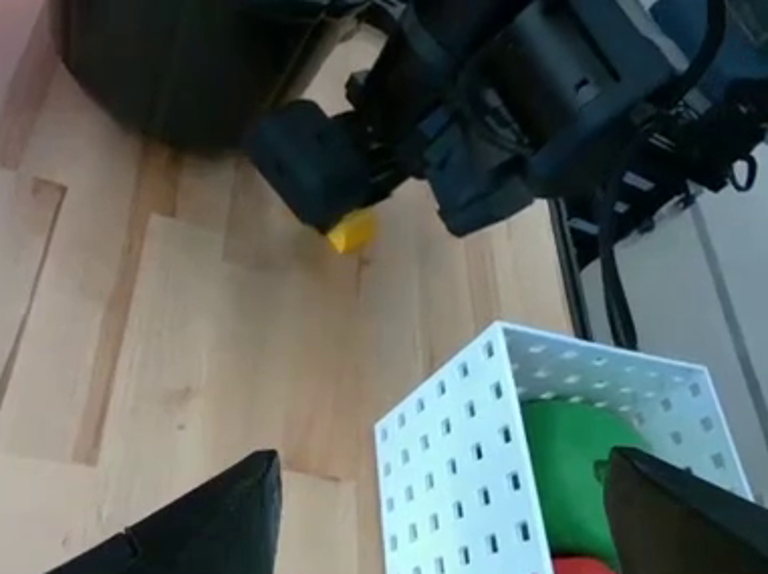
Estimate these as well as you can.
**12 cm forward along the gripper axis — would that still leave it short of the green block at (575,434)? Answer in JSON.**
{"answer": true}

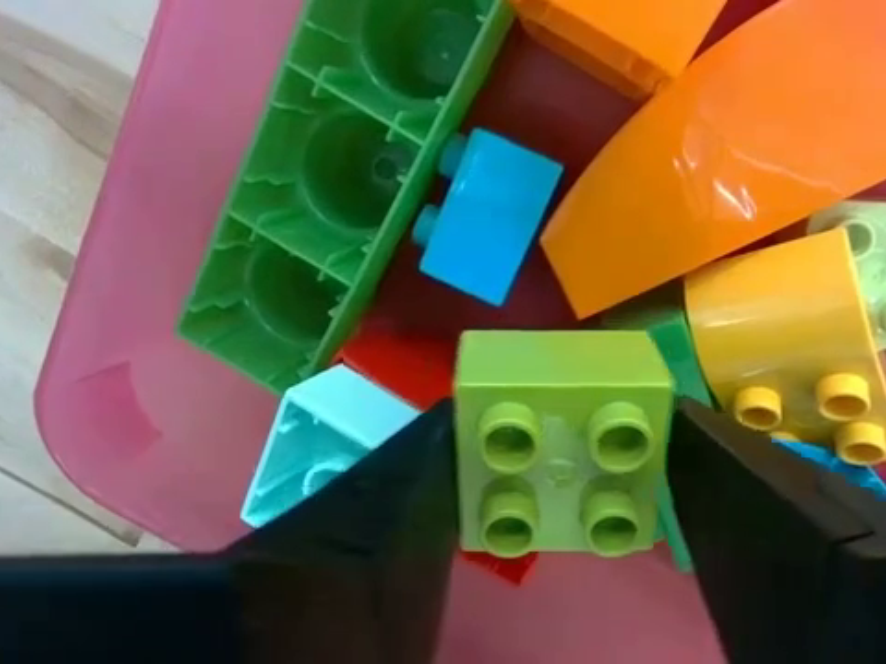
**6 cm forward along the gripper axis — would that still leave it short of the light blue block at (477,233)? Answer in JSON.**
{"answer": false}

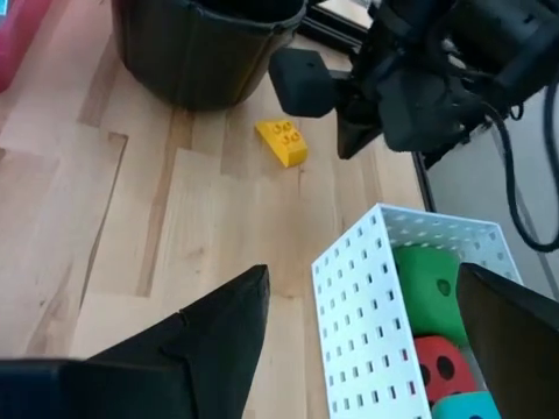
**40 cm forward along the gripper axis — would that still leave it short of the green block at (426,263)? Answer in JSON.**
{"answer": false}

